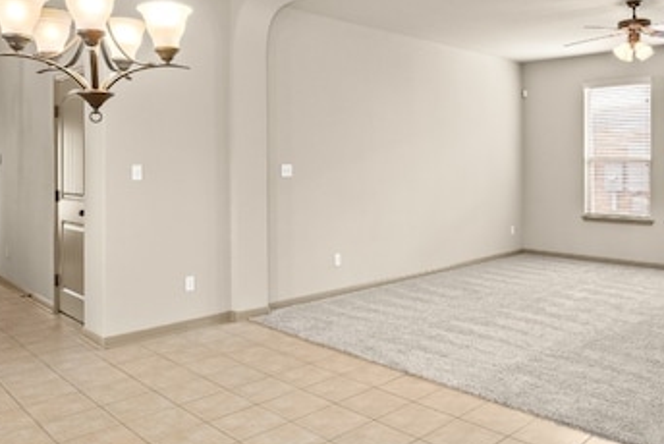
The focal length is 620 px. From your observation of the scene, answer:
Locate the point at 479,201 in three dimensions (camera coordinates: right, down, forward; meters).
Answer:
(1.94, -0.27, 7.94)

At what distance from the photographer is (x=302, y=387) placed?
392 cm

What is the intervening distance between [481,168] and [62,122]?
4891 millimetres

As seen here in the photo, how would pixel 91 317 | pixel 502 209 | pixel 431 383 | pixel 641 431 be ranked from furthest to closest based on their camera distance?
pixel 502 209 → pixel 91 317 → pixel 431 383 → pixel 641 431

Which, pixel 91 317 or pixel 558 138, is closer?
pixel 91 317

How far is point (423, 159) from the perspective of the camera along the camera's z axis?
710 cm

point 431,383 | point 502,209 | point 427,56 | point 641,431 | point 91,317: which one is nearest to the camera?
point 641,431

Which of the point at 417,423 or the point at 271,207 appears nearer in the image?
the point at 417,423

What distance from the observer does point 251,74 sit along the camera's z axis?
17.3 feet

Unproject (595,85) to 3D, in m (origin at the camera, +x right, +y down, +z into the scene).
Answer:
(3.44, -1.77, 7.67)

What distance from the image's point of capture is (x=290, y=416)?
3.51 metres

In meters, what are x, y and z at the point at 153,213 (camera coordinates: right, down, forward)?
(-1.37, -0.08, 4.97)

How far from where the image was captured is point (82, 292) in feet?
17.7

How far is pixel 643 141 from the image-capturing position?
24.1ft

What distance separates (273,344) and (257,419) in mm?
1322

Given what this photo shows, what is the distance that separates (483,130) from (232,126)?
3.89 m

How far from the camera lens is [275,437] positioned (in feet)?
10.7

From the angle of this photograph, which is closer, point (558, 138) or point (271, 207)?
point (271, 207)

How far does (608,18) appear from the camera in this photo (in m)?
5.67

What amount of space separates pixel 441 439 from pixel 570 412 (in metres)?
0.77

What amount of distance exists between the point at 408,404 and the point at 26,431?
1.99 metres

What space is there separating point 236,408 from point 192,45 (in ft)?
9.39

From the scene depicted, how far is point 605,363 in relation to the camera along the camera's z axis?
13.3 feet
